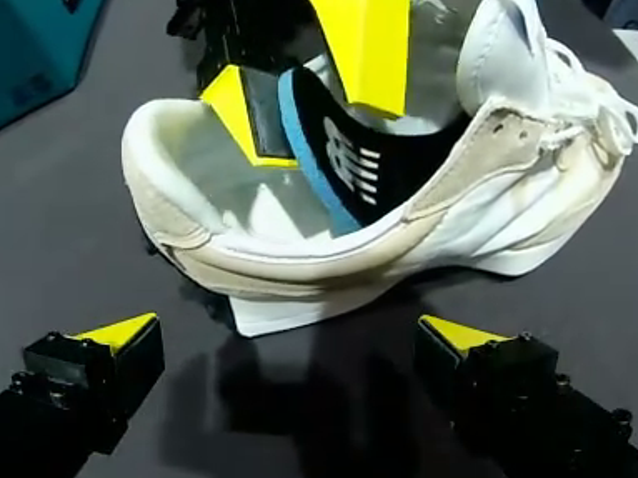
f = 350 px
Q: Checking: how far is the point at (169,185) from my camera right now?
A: 95 millimetres
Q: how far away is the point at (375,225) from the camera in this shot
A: 107 millimetres
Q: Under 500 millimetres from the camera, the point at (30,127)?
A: Yep
